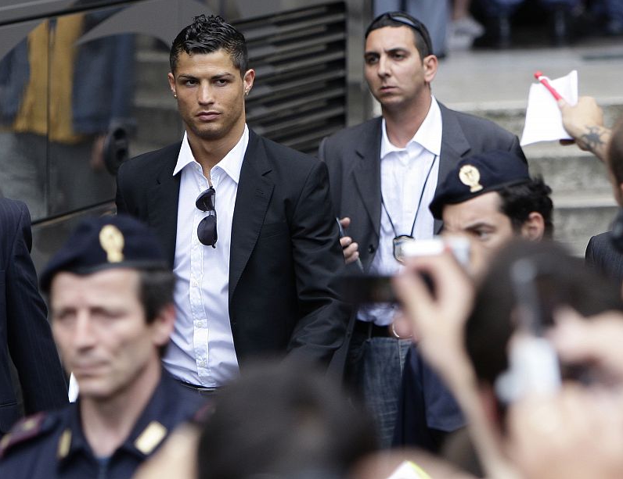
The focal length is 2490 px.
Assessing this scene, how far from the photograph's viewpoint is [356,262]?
934 cm

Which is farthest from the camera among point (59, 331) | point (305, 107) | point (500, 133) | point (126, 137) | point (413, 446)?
point (305, 107)

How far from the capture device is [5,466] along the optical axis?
17.2 ft

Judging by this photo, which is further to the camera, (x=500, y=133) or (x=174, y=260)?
(x=500, y=133)

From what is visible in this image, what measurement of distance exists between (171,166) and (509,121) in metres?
6.14

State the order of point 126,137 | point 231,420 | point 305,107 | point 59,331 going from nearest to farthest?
point 231,420 < point 59,331 < point 126,137 < point 305,107

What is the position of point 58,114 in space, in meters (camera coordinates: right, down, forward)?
(-1.11, -0.55, 10.92)

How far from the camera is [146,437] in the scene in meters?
5.22

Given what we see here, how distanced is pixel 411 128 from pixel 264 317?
1949 mm

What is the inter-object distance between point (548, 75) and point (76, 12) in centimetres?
635

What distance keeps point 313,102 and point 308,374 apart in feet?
37.2

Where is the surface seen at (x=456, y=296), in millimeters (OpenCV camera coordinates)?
(227, 89, 3884)

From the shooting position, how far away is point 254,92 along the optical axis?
1381 cm

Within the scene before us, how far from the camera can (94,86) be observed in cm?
1133

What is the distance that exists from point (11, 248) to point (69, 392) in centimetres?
99

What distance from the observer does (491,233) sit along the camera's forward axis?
23.7 feet

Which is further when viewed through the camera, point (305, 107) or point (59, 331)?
point (305, 107)

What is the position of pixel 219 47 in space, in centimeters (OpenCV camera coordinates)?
(-32, -67, 861)

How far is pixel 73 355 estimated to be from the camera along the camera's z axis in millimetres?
5284

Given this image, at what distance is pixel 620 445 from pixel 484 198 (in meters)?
4.09

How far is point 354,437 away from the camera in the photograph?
3448 millimetres

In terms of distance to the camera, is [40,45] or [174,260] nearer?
[174,260]

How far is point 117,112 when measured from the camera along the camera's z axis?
11.7m
